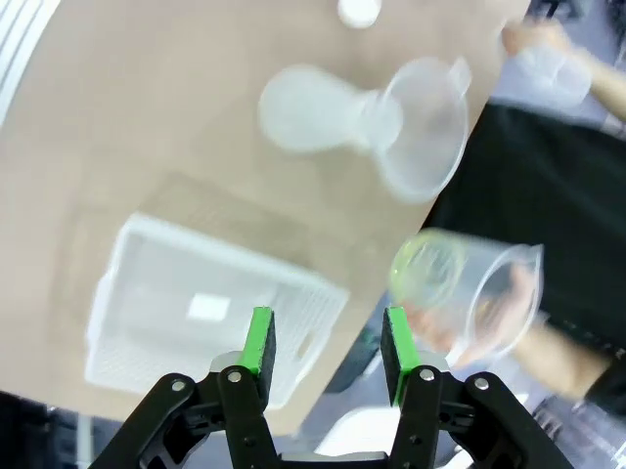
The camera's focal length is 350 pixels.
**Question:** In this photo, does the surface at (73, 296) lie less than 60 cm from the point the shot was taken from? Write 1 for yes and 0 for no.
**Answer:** 1

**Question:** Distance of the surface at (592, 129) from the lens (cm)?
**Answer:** 42.8 cm

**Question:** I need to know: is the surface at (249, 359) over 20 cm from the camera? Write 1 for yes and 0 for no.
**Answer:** 0

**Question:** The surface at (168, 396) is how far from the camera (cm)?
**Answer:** 9.2 cm

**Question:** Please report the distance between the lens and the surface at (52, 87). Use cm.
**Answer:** 27.0 cm

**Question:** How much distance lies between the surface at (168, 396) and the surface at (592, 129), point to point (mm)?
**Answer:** 636 mm

